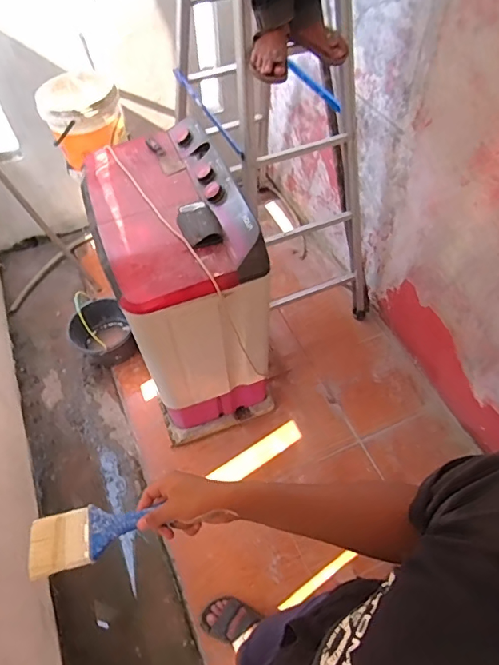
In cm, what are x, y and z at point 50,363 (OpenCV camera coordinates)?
(-88.4, 13.7, 201.8)

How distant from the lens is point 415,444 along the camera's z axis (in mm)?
1728

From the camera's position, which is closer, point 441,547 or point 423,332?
point 441,547

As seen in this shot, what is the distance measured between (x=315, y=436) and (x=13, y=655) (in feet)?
3.720

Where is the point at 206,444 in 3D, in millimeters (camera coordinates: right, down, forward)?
(-164, 431, 1741)

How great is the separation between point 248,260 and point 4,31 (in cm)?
143.4

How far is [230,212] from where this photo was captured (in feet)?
4.069

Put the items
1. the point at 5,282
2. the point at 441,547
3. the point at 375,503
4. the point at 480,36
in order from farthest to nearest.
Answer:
the point at 5,282 > the point at 480,36 > the point at 375,503 > the point at 441,547

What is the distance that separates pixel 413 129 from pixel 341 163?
0.337m

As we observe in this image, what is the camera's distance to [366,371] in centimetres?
203.0

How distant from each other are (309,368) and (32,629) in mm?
1317

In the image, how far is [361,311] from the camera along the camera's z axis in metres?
2.020

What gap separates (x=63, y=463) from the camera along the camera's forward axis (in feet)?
5.598

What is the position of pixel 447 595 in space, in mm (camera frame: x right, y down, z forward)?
(108, 143, 247)

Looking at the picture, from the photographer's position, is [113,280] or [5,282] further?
[5,282]

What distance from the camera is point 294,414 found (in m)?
1.787

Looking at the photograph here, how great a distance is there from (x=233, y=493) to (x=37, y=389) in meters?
1.583

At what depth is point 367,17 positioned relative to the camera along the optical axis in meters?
1.407

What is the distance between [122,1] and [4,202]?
104.7cm

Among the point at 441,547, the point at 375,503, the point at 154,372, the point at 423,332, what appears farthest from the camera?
the point at 423,332

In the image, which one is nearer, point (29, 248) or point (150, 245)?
point (150, 245)

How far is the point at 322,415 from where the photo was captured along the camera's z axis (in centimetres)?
179.8

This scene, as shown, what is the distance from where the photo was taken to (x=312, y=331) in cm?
209.7
